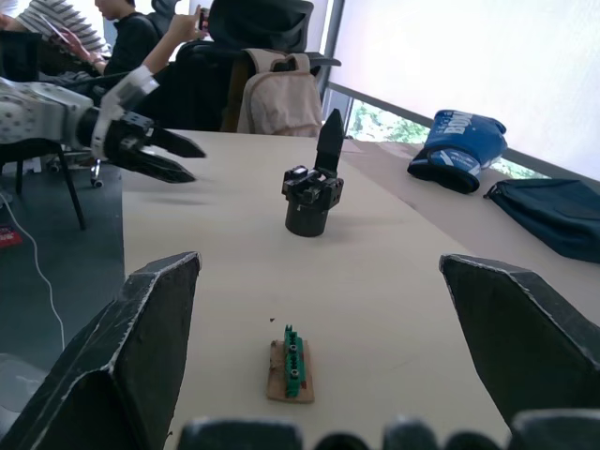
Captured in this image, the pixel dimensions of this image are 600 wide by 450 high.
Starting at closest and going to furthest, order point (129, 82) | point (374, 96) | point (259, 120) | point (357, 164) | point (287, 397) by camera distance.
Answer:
1. point (287, 397)
2. point (129, 82)
3. point (357, 164)
4. point (259, 120)
5. point (374, 96)

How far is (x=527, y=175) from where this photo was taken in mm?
915

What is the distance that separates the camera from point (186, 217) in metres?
0.41

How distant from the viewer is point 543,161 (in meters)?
0.87

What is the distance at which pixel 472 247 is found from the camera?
47.7cm

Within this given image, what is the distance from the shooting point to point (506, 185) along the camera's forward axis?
2.199ft

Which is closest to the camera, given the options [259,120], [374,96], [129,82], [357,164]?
[129,82]

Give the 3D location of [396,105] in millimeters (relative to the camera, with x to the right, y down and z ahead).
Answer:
(336, -411, 1300)

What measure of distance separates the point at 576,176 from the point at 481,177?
240mm

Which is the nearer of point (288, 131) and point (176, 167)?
point (176, 167)

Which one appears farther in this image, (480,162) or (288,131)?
(288,131)

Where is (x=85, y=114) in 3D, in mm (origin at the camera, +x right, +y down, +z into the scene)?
(-250, -124, 424)

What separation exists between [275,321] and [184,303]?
0.693 feet

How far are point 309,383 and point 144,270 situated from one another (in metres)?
0.19

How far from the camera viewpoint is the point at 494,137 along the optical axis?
0.76 m

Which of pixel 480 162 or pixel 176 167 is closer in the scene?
pixel 176 167

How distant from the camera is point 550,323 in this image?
0.212 feet

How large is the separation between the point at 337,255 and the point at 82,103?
0.34 meters

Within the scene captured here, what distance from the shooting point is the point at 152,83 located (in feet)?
1.44

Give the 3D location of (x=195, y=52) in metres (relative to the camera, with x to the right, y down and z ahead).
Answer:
(-0.279, -0.447, 0.969)

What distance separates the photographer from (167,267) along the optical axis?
0.08 metres

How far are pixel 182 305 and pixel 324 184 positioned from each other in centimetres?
32.0

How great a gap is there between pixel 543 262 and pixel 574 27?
0.70 meters
